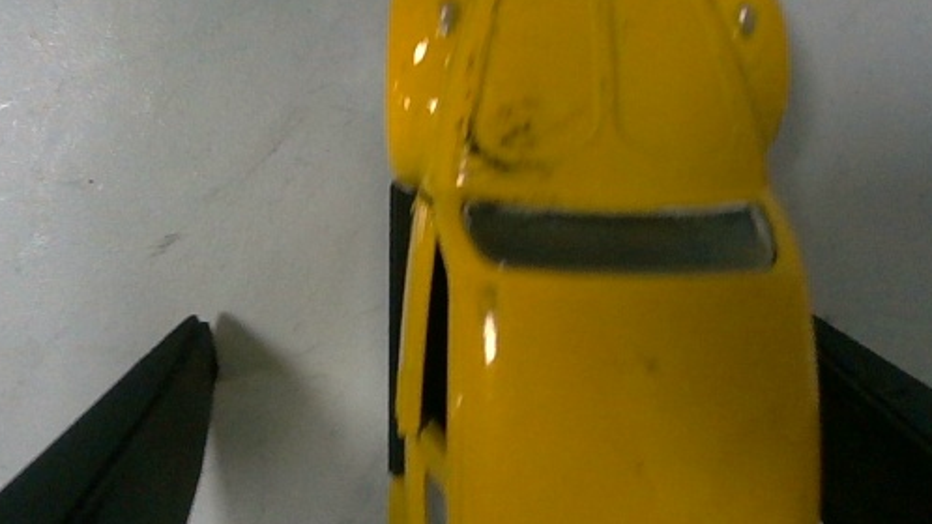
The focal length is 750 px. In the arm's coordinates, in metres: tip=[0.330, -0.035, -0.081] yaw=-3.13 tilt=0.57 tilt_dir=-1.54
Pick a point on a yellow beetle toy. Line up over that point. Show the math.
Yellow beetle toy: pixel (605, 268)
Going straight down, the gripper lands at: (448, 329)
Error right in the image ≈ 0.012 m
Error up in the image ≈ 0.011 m
Image right, in the arm's axes = (cos(yaw), sin(yaw)) = (cos(-3.13), sin(-3.13)) = (-1.000, -0.012)
Image up, in the arm's axes = (-sin(yaw), cos(yaw)) = (0.012, -1.000)
Move = error right × image right + error up × image up = 0.012 × (-1.000, -0.012) + 0.011 × (0.012, -1.000) = (-0.012, -0.011) m
Goal = tip + move = (0.330, -0.035) + (-0.012, -0.011) = (0.318, -0.046) m
Length of the move = √((-0.012)² + (-0.011)²) = 0.016 m
Lined up before moving (within 0.02 m)? 0.016 < 0.02, so yes
